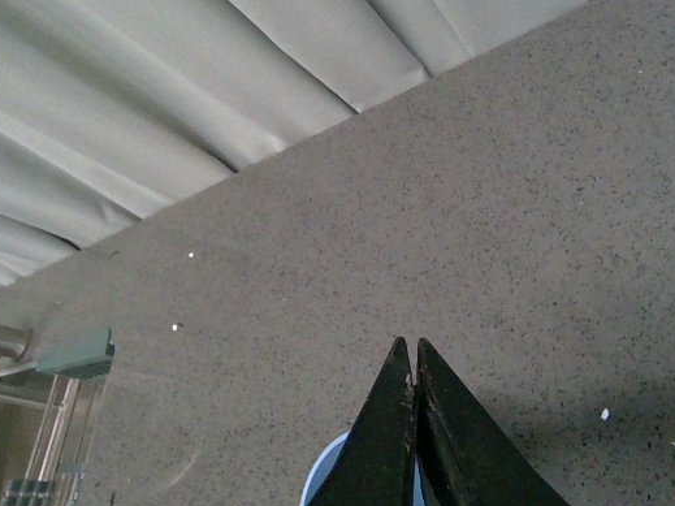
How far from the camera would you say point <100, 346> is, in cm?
Close to 66.7 cm.
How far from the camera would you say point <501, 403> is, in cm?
Close to 31.0 cm.
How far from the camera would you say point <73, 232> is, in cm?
Close to 77.8 cm.
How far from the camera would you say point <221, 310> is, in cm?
Close to 52.9 cm.
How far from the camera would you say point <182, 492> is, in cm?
Close to 46.4 cm.
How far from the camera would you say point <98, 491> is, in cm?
Close to 54.9 cm.
